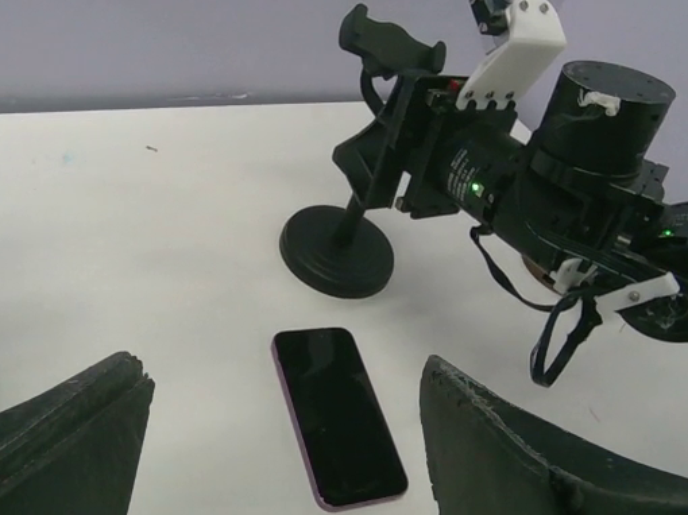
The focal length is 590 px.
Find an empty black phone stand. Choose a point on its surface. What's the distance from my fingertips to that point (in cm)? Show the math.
Where the fingertips would meet: at (280, 362), depth: about 14.9 cm
Empty black phone stand: at (337, 251), depth: about 55.0 cm
Ahead = object depth - fingertip depth = 55.0 - 14.9 = 40.1 cm
Right of the fingertips: about 4.1 cm
Down from the fingertips: about -6.0 cm
Straight-line distance = sqrt(ahead^2 + right^2 + down^2) = sqrt(40.1^2 + 4.1^2 + (-6.0)^2) = 40.8 cm
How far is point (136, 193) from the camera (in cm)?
55.0
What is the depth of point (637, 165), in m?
0.31
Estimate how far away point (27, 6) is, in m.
0.53
